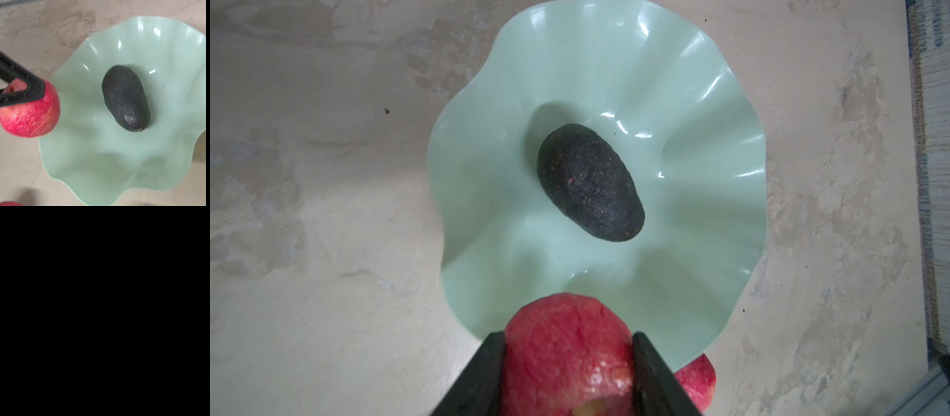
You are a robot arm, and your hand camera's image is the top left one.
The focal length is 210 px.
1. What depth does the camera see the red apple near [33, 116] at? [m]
The red apple near [33, 116] sits about 0.213 meters away.
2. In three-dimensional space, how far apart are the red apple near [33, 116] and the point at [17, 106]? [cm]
I get 1.5 centimeters.
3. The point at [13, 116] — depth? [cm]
Depth: 21.1 centimeters.
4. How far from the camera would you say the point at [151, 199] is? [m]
It's about 0.236 meters away.
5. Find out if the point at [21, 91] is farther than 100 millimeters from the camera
yes
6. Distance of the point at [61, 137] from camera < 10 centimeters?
no
